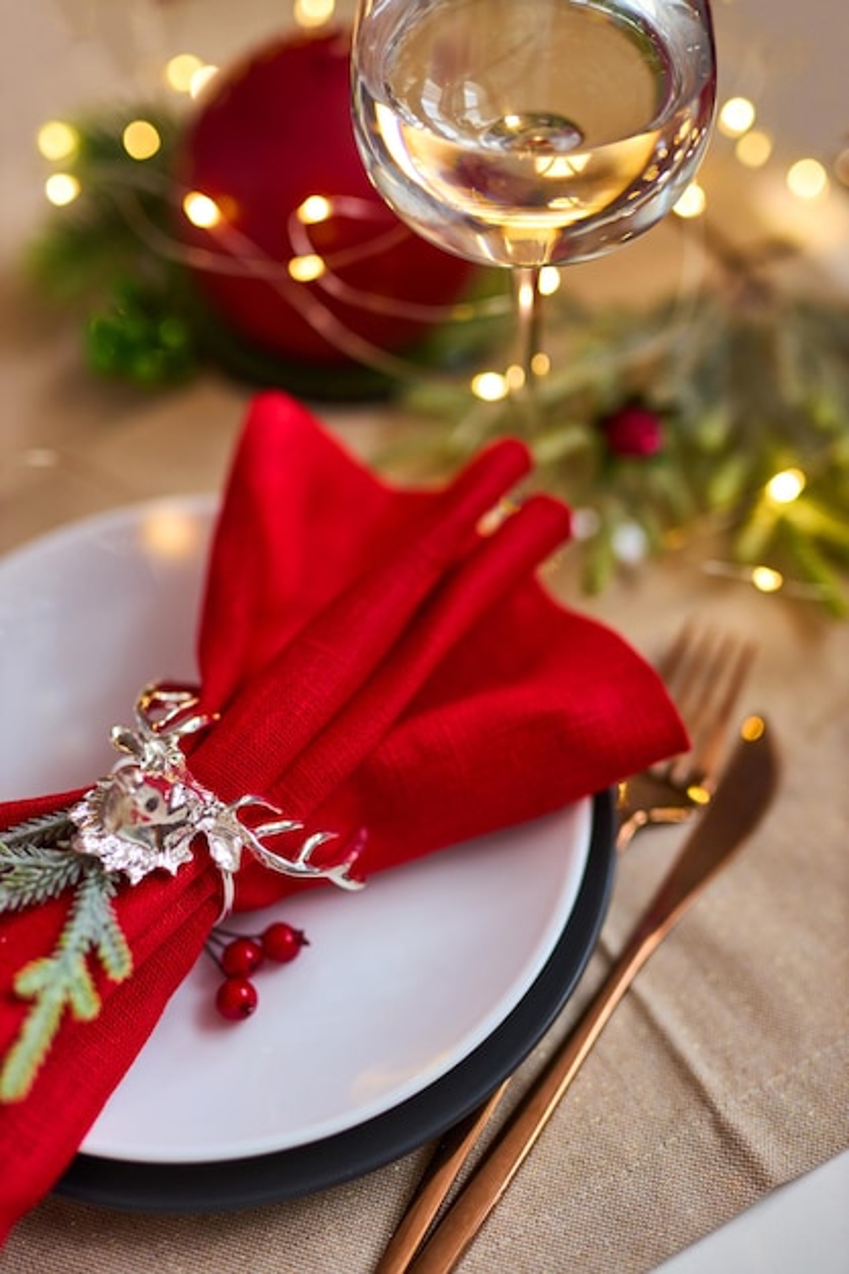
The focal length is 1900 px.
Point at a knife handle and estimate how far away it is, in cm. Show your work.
Location: (526, 1126)
Edges: (428, 1272), (652, 935)
Size in pixels = sqrt((652 - 428)**2 + (1272 - 935)**2) = 405 px
Physical size ~ 10.3 cm
Distance from the camera = focal length * physical size / size in pixels = 1900 * 10.3 / 405 = 48.3 cm
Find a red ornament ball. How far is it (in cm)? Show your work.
Location: (277, 224)
Edges: (237, 66), (355, 363)
Size in pixels = sqrt((355 - 237)**2 + (363 - 66)**2) = 320 px
Physical size ~ 10.9 cm
Distance from the camera = focal length * physical size / size in pixels = 1900 * 10.9 / 320 = 64.7 cm
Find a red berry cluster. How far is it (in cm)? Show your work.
Location: (249, 961)
Edges: (216, 1008), (284, 920)
Size in pixels = sqrt((284 - 216)**2 + (1008 - 920)**2) = 111 px
Physical size ~ 2.8 cm
Distance from the camera = focal length * physical size / size in pixels = 1900 * 2.8 / 111 = 47.9 cm
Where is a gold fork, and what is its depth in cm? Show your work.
Location: (705, 721)
Edges: (624, 847), (725, 633)
Size in pixels = sqrt((725 - 624)**2 + (847 - 633)**2) = 237 px
Physical size ~ 7.0 cm
Distance from the camera = focal length * physical size / size in pixels = 1900 * 7.0 / 237 = 56.1 cm
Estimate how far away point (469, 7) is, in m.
0.518
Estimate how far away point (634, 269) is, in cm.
72.9
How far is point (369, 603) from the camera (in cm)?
51.7
